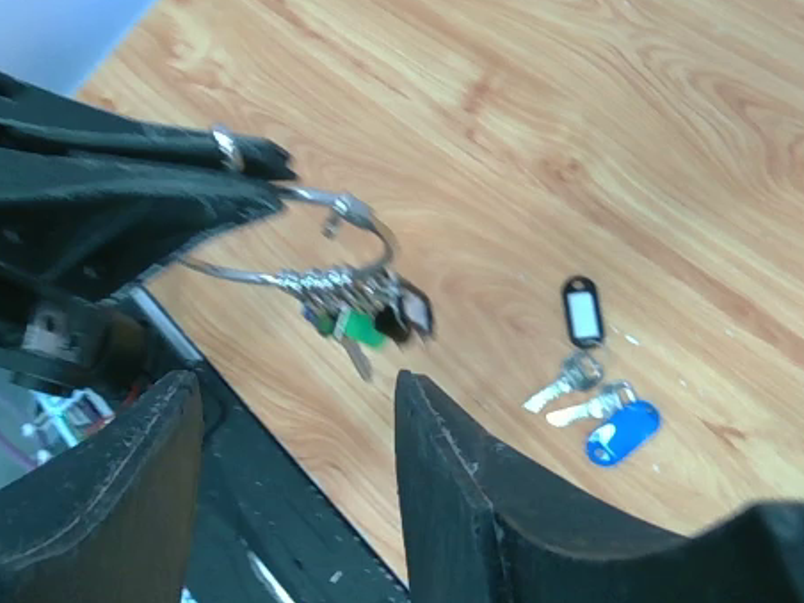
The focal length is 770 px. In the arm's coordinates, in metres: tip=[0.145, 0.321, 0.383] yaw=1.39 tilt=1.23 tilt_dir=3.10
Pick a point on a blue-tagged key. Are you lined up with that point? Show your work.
Blue-tagged key: at (632, 426)
Going straight down, the gripper lands at: (514, 499)
Gap right in the image ~ 0.074 m
Gap up in the image ~ 0.041 m
Image right, in the arm's axes = (cos(yaw), sin(yaw)) = (cos(1.39), sin(1.39)) = (0.180, 0.984)
Image up, in the arm's axes = (-sin(yaw), cos(yaw)) = (-0.984, 0.180)
Move = gap right * image right + gap up * image up = 0.074 * (0.180, 0.984) + 0.041 * (-0.984, 0.180) = (-0.027, 0.080) m
Target = tip + move = (0.145, 0.321) + (-0.027, 0.080) = (0.118, 0.401) m
Distance to move = sqrt((-0.027)**2 + 0.080**2) = 0.084 m
Lined up (within 0.02 m)? 0.084 >= 0.02, so no
